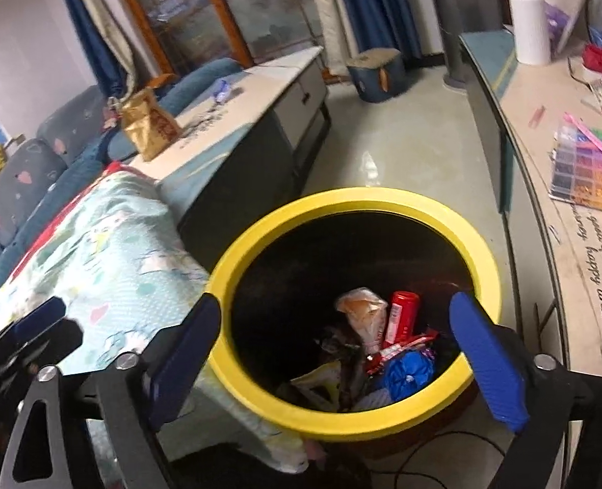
Prompt: Estimate the camera's range to the spot at (361, 415). In centimetres, please. Tell me briefly.
Response: 18.5 cm from the camera.

Prompt: Could you figure out which of the spot at (67, 283) and the spot at (133, 140) is farther away? Answer in a sentence.
Response: The spot at (133, 140) is more distant.

Prompt: Between the spot at (517, 368) and the spot at (207, 446), which is nearer the lens? Answer in a sentence.
Response: That would be the spot at (517, 368).

Prompt: Identify the one closer to the camera: the spot at (466, 249) or the spot at (201, 276). Tell me briefly.
Response: The spot at (466, 249), I think.

Prompt: Kindly provide the distance between the spot at (361, 415) and the spot at (67, 283). In centimetres, please. Answer in a sentence.
Response: I'd say 46.5 cm.

Prompt: What's the distance between the spot at (466, 249) and the spot at (207, 446) (centimetres)? Tell me briefly.
Response: About 33.5 cm, straight-line.

